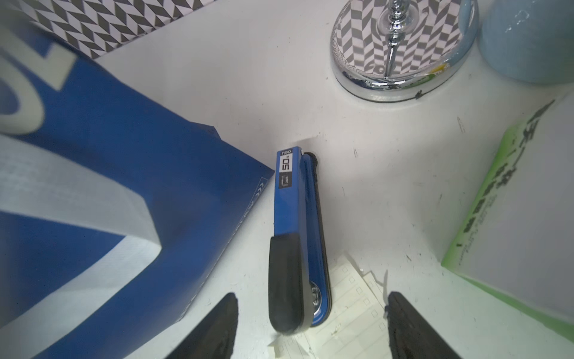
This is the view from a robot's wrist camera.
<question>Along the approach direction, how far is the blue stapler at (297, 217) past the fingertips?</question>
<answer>7.0 cm.</answer>
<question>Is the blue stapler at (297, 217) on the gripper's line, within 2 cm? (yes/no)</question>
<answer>Yes.</answer>
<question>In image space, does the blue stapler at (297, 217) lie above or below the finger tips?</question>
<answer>Above.</answer>
